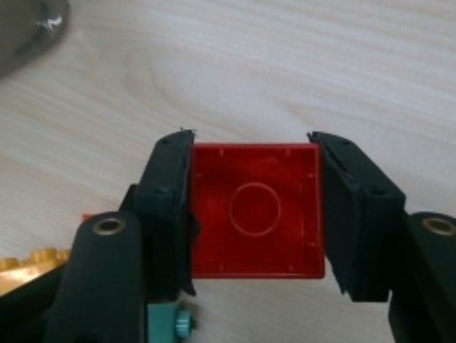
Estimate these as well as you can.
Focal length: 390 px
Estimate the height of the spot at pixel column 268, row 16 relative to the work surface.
0.0 cm

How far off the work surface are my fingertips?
6.0 cm

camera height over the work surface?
16.9 cm

